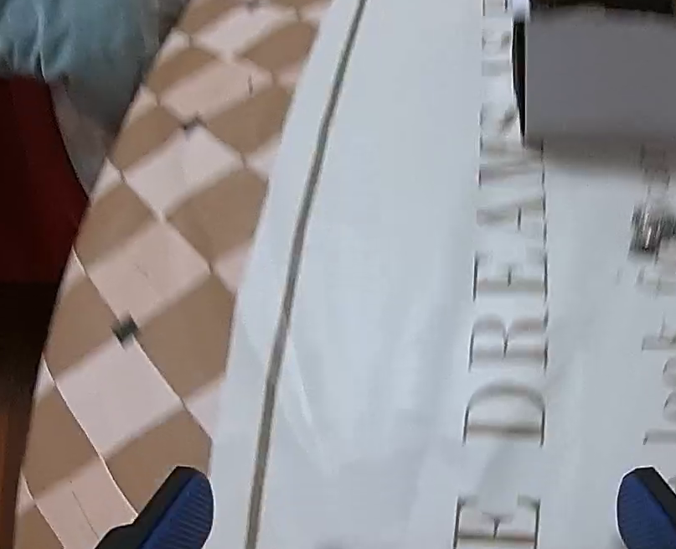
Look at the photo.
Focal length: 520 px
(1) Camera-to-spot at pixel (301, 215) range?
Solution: 22.7 centimetres
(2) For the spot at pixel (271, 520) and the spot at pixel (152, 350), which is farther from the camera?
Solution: the spot at pixel (152, 350)
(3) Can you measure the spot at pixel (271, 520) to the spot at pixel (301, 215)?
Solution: 12.7 centimetres
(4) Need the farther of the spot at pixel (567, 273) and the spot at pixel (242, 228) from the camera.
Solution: the spot at pixel (242, 228)
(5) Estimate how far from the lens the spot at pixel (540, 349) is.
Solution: 17.0 centimetres
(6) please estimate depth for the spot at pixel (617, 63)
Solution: 15.5 centimetres
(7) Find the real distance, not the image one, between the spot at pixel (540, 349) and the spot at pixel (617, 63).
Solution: 11.0 centimetres
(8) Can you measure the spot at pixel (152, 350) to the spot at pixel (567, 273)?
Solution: 17.7 centimetres
